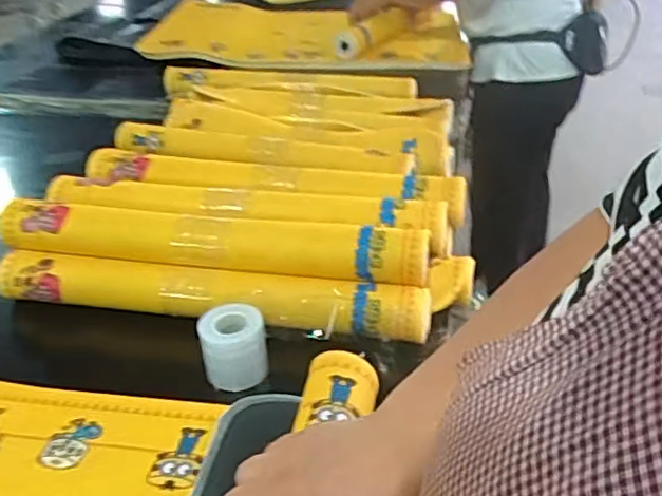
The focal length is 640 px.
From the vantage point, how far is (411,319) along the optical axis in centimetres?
67.8

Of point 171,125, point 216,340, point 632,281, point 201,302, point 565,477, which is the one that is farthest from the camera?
point 171,125

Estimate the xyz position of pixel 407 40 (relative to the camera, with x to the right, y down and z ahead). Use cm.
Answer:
(20.6, -56.2, 171.5)

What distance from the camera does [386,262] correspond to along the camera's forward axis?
2.225 ft

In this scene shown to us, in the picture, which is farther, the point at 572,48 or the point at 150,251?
the point at 572,48

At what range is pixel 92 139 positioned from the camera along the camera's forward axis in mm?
1343

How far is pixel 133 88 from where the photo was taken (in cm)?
142.7

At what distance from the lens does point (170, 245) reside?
2.440 ft

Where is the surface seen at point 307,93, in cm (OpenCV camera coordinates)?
(-4.5, -29.9, 123.0)

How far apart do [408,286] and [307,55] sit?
1.084 metres

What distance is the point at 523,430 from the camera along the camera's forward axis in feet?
0.724

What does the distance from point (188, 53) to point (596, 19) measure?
3.325ft

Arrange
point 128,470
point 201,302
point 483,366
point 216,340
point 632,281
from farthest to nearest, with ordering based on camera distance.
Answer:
1. point 201,302
2. point 216,340
3. point 128,470
4. point 483,366
5. point 632,281

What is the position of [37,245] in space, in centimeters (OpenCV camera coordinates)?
(-35.0, -0.3, 77.4)

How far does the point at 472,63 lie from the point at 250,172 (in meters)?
0.913

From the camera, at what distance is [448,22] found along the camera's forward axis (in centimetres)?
186.6

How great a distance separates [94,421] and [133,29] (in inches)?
58.78

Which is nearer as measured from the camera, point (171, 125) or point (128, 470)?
point (128, 470)

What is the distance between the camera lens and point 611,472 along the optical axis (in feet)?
0.590

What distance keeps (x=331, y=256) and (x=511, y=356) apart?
0.467m

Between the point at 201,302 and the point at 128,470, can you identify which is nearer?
the point at 128,470

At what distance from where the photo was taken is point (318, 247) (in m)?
0.723

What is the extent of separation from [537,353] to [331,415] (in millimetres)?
264
